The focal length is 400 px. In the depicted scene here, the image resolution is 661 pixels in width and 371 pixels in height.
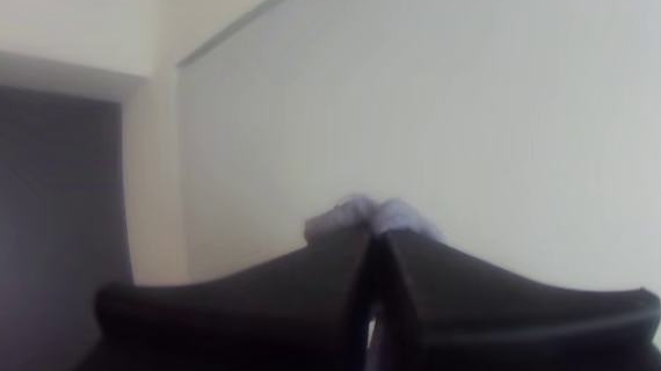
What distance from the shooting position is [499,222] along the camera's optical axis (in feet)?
1.873

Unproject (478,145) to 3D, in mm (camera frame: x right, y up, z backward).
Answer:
(229, 59, -588)

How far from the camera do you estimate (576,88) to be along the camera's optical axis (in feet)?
1.575

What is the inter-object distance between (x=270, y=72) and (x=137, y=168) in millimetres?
868

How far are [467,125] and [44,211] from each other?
1.534 meters

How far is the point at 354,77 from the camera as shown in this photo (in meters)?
0.741

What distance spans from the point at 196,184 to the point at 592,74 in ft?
3.379

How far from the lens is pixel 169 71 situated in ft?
4.136

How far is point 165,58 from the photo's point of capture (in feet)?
4.218

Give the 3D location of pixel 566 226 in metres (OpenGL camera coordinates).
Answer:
(0.335, -0.070, -0.501)

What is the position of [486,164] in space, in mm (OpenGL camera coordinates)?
(239, 30, -581)

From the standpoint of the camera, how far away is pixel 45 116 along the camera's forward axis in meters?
1.313

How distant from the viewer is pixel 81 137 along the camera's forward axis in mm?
1438

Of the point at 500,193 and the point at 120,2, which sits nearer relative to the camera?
the point at 500,193

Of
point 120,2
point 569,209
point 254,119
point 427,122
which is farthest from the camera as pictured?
point 120,2

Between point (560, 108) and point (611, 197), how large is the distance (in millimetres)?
152

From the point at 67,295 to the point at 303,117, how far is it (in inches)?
49.73

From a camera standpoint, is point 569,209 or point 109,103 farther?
point 109,103

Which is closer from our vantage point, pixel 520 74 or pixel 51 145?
pixel 520 74

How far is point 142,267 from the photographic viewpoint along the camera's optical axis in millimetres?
1474

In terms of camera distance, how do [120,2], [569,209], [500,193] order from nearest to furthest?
[569,209] → [500,193] → [120,2]

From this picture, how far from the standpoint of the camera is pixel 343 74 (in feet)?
2.485

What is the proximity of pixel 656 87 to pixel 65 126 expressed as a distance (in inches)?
72.58
